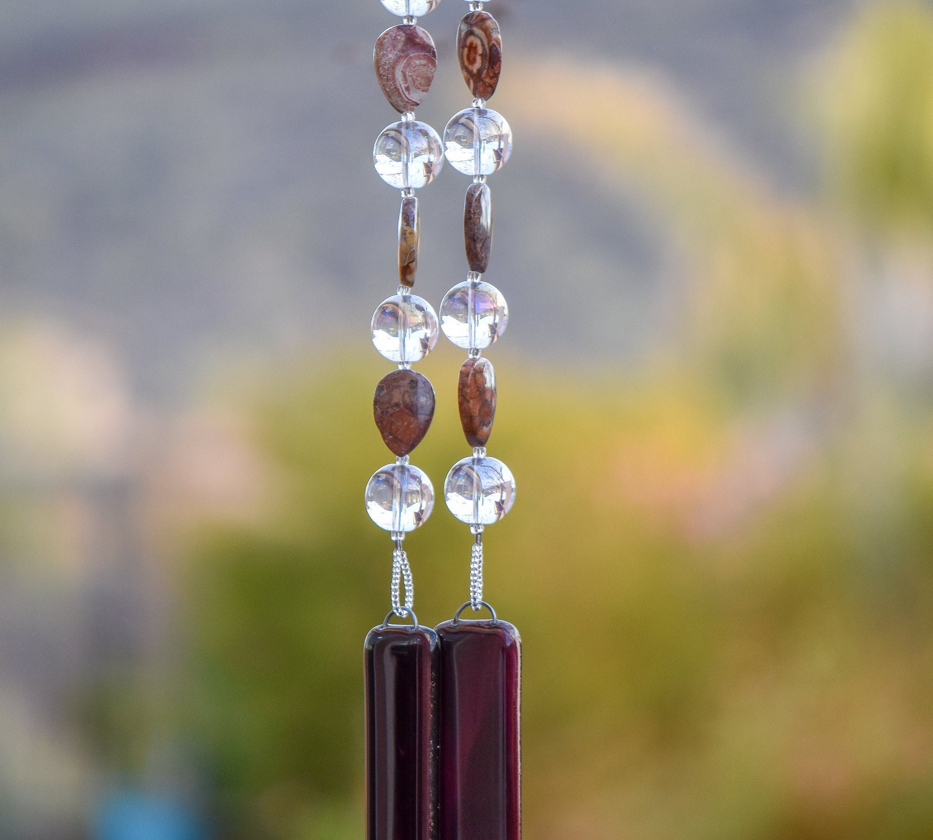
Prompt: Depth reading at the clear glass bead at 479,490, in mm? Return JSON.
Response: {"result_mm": 306}

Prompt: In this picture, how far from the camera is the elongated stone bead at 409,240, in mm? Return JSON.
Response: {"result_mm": 307}

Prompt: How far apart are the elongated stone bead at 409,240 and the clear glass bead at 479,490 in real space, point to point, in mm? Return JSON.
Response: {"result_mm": 52}

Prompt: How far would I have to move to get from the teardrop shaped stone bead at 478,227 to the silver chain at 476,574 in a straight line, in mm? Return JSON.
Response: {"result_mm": 70}

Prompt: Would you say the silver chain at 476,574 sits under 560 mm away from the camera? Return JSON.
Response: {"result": true}

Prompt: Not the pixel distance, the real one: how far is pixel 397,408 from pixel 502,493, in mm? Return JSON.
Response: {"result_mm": 27}

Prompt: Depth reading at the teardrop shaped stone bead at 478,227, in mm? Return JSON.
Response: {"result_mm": 309}

